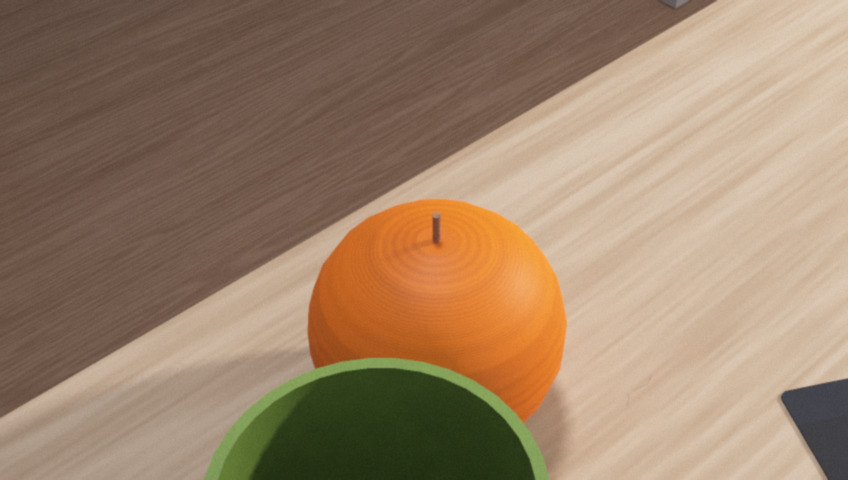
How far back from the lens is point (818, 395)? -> 14.8 in
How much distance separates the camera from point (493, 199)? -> 17.7 in
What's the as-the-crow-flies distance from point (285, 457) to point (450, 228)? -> 3.6 in
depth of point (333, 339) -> 12.8 in
